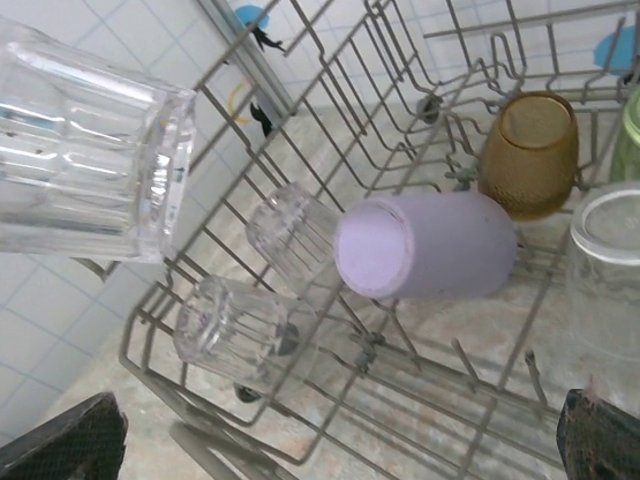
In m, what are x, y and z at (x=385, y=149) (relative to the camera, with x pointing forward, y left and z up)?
(0.592, -0.086, 0.118)

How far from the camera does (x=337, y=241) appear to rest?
0.940 ft

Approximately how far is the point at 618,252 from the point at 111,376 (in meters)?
0.588

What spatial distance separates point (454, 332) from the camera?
37.3 cm

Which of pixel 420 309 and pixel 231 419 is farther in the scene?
pixel 231 419

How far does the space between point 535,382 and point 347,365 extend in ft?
0.467

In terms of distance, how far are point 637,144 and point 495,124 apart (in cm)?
9.1

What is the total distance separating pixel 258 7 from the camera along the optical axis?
2.265 feet

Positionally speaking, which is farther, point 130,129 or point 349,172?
point 349,172

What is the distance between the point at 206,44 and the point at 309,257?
52.2 centimetres

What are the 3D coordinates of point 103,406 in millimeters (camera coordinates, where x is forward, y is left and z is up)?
(88, 42, -33)

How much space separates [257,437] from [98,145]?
1.100 feet

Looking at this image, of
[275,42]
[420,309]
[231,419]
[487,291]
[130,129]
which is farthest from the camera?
[275,42]

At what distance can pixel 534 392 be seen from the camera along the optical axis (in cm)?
31.3

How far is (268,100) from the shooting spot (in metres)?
0.826

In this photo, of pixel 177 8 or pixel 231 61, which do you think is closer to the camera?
pixel 177 8

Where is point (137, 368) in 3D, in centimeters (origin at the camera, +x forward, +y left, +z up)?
(30.3, 12.3, -8.7)

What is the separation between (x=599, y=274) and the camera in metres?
0.229

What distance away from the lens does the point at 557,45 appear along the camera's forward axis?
0.471 metres

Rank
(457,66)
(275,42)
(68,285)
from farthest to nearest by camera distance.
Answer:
(275,42) → (68,285) → (457,66)

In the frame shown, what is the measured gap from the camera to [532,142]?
293 millimetres

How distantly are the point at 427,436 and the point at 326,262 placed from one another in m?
0.159

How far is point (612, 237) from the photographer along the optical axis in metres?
0.224
